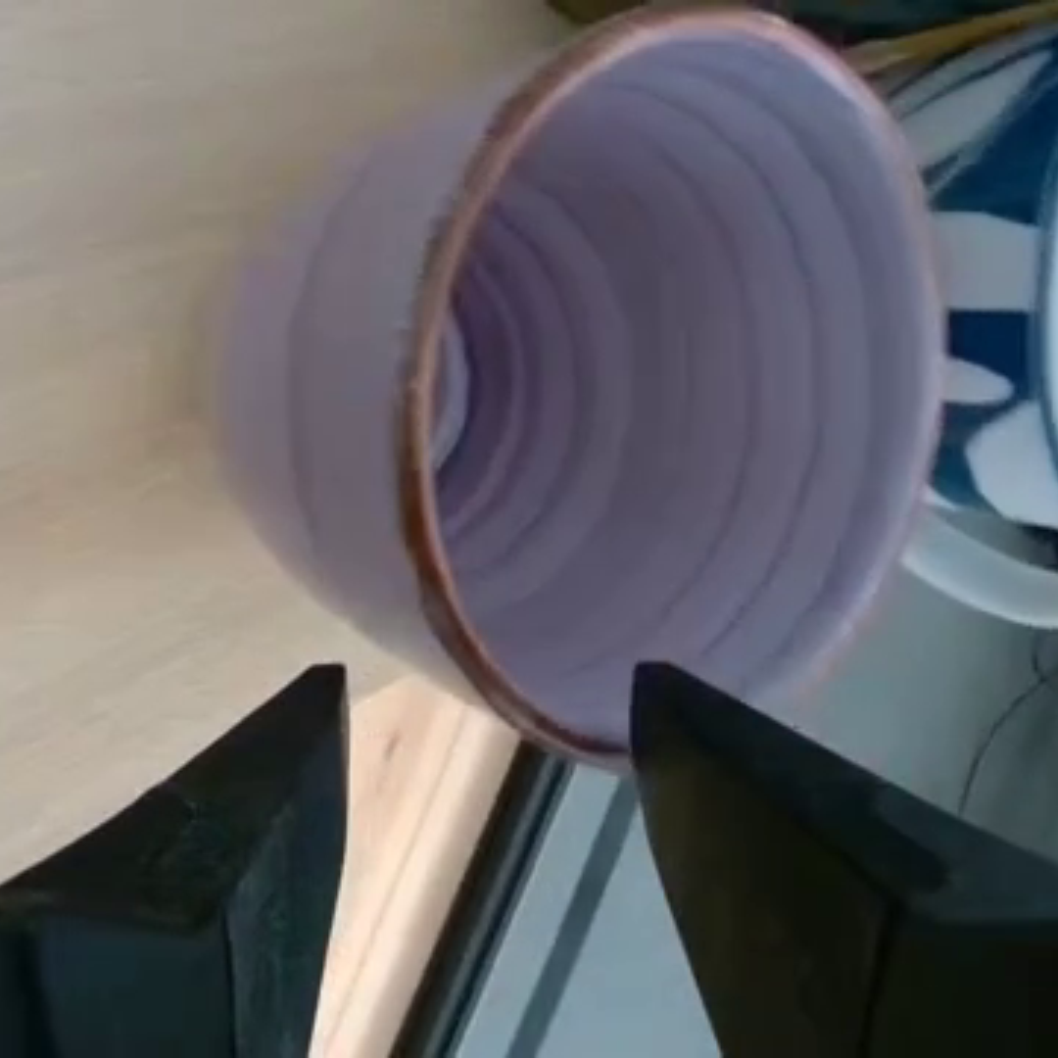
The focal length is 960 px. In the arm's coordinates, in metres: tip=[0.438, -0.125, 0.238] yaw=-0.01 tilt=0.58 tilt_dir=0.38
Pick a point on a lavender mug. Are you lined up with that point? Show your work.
Lavender mug: at (583, 342)
Going straight down, the gripper lands at: (504, 698)
Gap right in the image ≈ 0.049 m
Gap up in the image ≈ 0.043 m
Image right, in the arm's axes = (cos(yaw), sin(yaw)) = (cos(-0.01), sin(-0.01)) = (1.000, -0.010)
Image up, in the arm's axes = (-sin(yaw), cos(yaw)) = (0.010, 1.000)
Move = gap right × image right + gap up × image up = 0.049 × (1.000, -0.010) + 0.043 × (0.010, 1.000) = (0.049, 0.043) m
Target = tip + move = (0.438, -0.125) + (0.049, 0.043) = (0.487, -0.082) m
Distance to move = √(0.049² + 0.043²) = 0.065 m
Lined up (within 0.02 m)? 0.065 ≥ 0.02, so no
